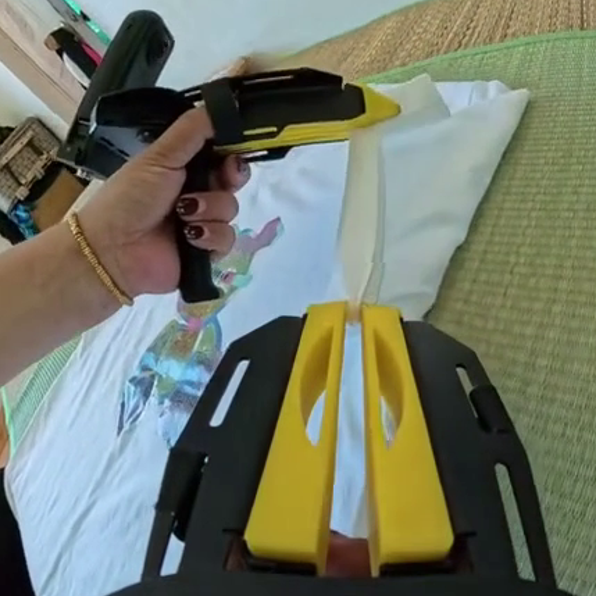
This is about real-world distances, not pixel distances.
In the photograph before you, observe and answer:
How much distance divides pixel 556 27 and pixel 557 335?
1.239ft

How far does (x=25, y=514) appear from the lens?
392 millimetres

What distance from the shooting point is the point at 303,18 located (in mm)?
734

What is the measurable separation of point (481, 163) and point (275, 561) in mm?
273

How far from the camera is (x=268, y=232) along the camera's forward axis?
39.1cm

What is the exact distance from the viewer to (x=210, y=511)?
0.063 m

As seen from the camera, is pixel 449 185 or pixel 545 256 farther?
pixel 449 185

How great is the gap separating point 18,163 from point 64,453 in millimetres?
2250

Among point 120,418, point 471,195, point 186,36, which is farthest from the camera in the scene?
point 186,36

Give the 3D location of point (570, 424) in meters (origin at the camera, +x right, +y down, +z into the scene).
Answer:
(0.116, 0.054, 0.135)

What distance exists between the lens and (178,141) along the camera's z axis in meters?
0.178

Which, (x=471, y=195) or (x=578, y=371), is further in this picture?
(x=471, y=195)

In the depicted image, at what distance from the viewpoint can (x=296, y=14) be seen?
733mm

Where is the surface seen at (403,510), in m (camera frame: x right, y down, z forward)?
(0.018, 0.037, 0.060)

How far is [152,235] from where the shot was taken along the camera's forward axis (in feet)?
0.661

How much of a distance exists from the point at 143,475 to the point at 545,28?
0.596 meters

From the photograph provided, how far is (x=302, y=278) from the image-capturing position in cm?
31.4

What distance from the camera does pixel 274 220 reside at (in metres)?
0.399

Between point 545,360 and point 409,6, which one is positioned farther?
point 409,6

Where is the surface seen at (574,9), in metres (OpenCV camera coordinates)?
(0.304, -0.344, 0.304)

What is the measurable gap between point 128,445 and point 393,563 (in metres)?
0.345

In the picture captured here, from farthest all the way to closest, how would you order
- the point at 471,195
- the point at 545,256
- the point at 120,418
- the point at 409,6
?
the point at 409,6 > the point at 120,418 > the point at 471,195 > the point at 545,256

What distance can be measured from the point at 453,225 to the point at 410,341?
0.540 feet
